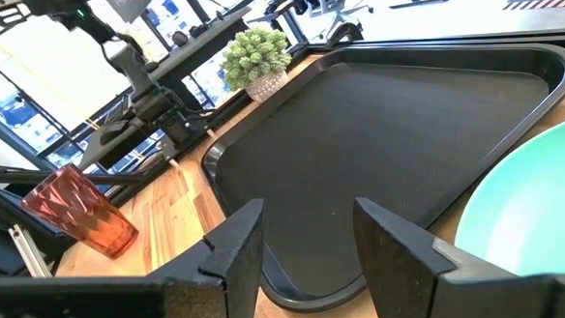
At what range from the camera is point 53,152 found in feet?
10.636

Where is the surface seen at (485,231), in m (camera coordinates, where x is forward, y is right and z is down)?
(0.207, 0.134, 0.048)

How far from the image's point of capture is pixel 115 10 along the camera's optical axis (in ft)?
4.314

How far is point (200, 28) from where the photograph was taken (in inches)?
50.34

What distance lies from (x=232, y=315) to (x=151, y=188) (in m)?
0.677

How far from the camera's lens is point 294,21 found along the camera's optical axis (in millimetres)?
3217

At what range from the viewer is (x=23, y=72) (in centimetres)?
284.9

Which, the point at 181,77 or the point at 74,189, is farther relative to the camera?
the point at 181,77

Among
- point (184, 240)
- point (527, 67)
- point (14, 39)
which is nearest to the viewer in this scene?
point (527, 67)

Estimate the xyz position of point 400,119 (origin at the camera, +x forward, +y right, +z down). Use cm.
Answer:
(38.0, 14.2, -4.8)

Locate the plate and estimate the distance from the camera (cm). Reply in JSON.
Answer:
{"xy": [534, 200], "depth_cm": 21.2}

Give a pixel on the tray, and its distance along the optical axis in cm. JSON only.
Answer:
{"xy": [383, 148], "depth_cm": 35.7}

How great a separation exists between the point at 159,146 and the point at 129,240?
304mm

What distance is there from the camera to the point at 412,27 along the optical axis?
8.985 ft

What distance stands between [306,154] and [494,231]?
26.1 centimetres

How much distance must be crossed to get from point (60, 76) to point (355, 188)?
3476 mm

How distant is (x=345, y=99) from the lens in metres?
0.495

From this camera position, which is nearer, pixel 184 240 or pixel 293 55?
pixel 184 240

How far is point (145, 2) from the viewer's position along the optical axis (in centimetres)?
110.2
